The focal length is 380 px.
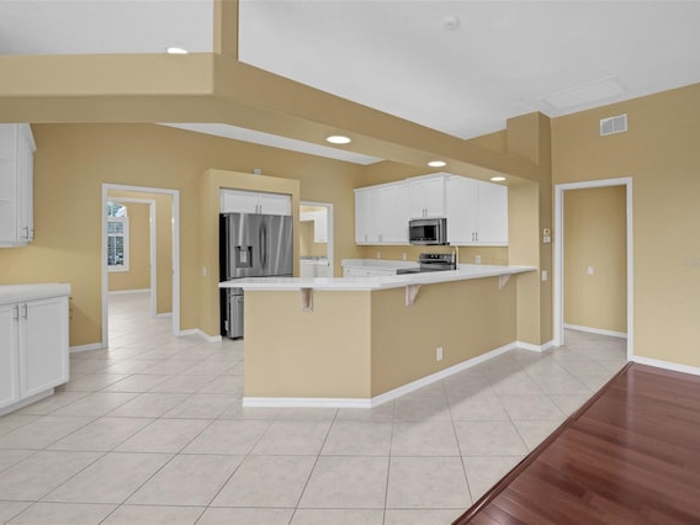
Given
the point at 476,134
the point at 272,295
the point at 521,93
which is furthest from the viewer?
the point at 476,134

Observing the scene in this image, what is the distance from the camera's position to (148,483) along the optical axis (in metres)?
2.03

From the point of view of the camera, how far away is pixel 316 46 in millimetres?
3097

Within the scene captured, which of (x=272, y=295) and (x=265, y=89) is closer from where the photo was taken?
(x=265, y=89)

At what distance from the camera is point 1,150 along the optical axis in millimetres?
3028

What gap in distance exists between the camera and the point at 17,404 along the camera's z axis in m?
2.91

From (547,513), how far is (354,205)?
6075mm

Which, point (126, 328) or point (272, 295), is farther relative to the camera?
point (126, 328)

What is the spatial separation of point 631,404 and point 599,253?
9.92 feet

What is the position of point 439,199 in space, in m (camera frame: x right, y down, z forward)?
(1.35, -0.97, 5.82)

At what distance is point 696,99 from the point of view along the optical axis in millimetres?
3918

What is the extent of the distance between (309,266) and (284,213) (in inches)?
84.2

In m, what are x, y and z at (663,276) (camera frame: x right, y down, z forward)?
(3.31, 0.15, 4.14)

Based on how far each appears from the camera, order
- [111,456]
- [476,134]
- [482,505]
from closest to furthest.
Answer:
[482,505] < [111,456] < [476,134]

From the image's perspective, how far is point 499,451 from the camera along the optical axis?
8.01 ft

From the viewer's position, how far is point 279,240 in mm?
5500

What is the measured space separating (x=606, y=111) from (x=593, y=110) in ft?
0.48

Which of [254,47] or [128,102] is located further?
[254,47]

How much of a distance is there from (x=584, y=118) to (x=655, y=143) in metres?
0.80

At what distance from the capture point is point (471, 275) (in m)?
3.84

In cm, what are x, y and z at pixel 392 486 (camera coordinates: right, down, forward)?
(23, 121, 206)

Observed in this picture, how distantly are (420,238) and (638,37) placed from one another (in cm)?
337

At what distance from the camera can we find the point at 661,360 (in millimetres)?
4205
